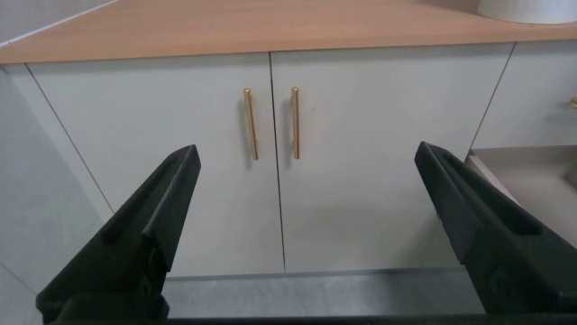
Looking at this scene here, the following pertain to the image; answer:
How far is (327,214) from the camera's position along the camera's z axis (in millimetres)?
714

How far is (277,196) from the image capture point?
670mm

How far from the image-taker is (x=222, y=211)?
0.697 meters

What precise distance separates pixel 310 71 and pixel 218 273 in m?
0.645

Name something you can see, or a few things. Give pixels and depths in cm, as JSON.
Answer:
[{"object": "cabinet doors", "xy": [216, 181], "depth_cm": 63.5}]

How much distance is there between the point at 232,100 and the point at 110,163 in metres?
0.301

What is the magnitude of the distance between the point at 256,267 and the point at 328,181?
375 millimetres

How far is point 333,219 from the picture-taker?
727mm

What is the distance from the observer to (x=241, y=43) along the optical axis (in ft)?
1.471

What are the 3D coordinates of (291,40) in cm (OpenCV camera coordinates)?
(0.7, -18.9, 44.5)

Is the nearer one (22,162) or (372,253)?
(22,162)

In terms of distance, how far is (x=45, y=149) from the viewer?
0.553 meters

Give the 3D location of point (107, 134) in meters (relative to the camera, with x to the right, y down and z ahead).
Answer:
(-0.340, -0.059, 0.556)

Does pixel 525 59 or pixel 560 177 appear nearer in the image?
pixel 525 59

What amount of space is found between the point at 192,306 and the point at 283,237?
40.5cm

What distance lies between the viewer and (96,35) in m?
0.515

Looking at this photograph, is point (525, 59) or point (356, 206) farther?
point (356, 206)

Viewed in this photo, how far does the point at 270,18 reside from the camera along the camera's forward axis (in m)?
0.582
